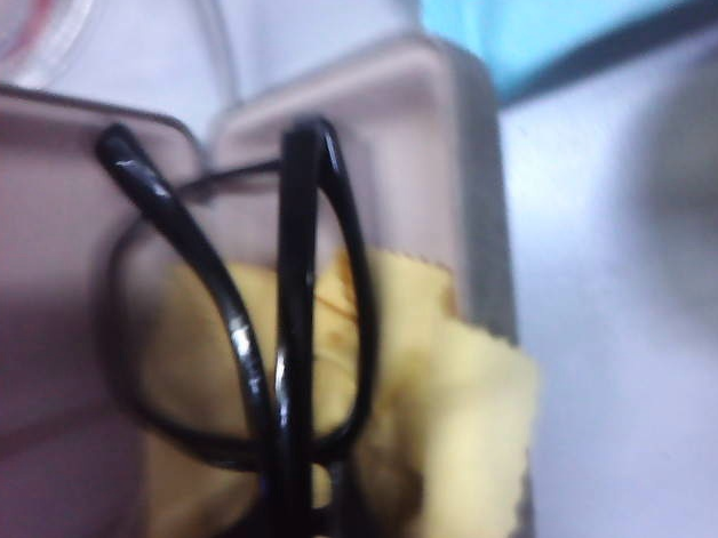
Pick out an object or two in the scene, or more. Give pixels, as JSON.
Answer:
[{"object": "yellow cloth", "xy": [448, 395]}, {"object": "black glasses", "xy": [294, 339]}]

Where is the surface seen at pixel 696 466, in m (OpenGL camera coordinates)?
(0.076, -0.045, -0.117)

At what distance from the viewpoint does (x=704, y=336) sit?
0.116 meters

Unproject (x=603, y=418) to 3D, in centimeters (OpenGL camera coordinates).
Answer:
(5.6, -3.4, -11.9)

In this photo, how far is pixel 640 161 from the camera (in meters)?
0.116

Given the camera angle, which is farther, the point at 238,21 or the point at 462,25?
the point at 238,21

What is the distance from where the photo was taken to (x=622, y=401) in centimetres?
11.8

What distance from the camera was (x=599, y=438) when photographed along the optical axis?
119 millimetres

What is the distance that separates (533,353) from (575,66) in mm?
65

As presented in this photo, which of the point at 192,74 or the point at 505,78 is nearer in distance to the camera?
the point at 505,78

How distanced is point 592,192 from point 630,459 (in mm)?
62

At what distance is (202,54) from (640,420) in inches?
5.25

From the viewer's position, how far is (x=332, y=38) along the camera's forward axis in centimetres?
12.1

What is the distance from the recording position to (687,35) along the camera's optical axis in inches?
4.45

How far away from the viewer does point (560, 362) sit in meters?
0.120

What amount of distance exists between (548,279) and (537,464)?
0.142 ft

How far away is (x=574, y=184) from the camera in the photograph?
0.385 ft
